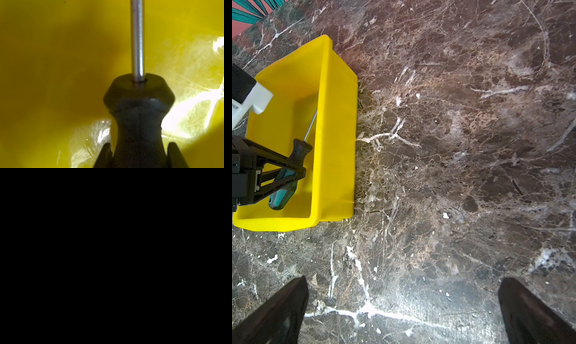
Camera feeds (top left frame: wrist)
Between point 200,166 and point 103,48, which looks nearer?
point 103,48

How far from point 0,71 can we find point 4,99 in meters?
0.01

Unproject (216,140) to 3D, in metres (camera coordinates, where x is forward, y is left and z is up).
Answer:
(0.120, -0.071, -0.036)

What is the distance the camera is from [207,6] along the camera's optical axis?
91 mm

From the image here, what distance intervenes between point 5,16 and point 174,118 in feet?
0.36

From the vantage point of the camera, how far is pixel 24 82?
11.0 centimetres

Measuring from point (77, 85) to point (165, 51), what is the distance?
54 mm

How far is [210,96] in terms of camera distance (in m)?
0.11

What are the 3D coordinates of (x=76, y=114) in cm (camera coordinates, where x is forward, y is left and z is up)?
(11.7, 2.0, -1.6)

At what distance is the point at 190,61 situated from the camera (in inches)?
4.04

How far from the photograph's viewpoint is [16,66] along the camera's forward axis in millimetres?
107

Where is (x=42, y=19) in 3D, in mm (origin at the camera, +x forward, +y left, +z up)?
(99, 36, 32)

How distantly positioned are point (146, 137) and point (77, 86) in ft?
0.18

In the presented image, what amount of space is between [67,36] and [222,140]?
0.12 meters

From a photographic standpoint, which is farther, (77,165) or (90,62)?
(77,165)

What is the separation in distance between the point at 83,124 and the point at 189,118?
6.6 centimetres

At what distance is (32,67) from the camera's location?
10.7cm

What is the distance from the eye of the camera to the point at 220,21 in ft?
0.31

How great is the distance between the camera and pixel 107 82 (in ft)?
0.36

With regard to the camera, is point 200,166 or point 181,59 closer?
point 181,59

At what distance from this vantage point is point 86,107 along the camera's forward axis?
0.12 metres
